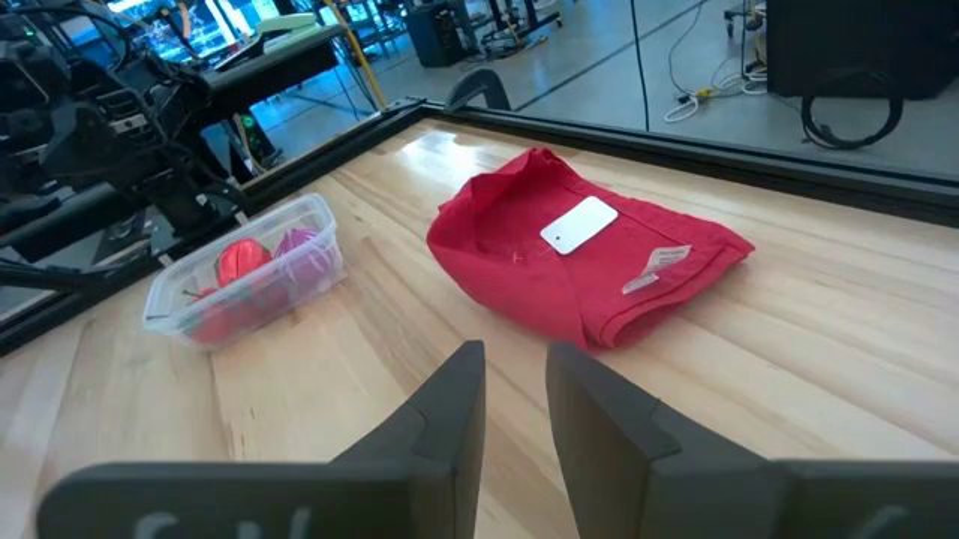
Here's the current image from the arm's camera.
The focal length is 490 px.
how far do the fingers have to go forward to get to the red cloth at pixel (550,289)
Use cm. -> 17.4 cm.
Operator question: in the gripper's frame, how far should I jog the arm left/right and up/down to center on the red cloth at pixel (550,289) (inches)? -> 1.4 in to the right, 2.2 in down.
